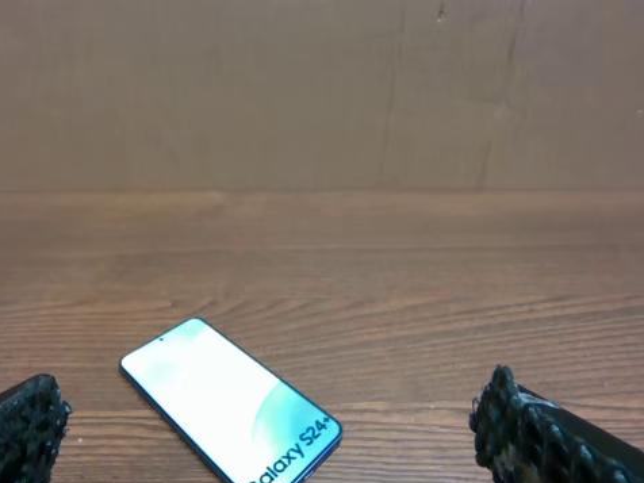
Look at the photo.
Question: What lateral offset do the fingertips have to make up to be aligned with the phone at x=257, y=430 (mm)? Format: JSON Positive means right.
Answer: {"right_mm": -13}

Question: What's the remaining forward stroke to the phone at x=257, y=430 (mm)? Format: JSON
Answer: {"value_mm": 122}

